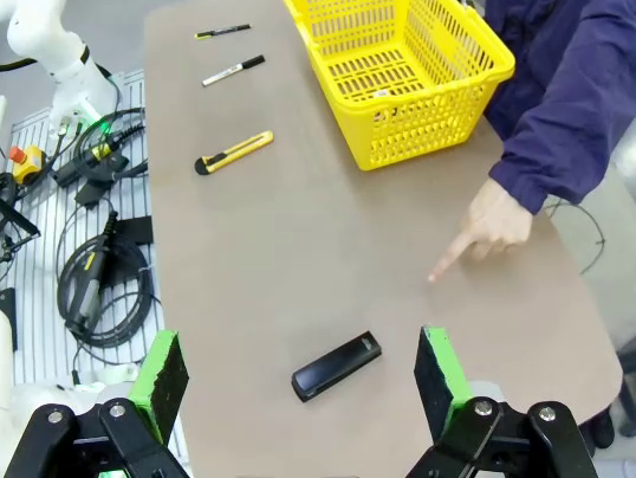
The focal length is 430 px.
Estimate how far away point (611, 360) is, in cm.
41.5
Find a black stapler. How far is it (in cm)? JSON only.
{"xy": [337, 367], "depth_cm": 49.6}
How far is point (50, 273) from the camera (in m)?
0.749
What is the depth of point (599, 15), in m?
0.369
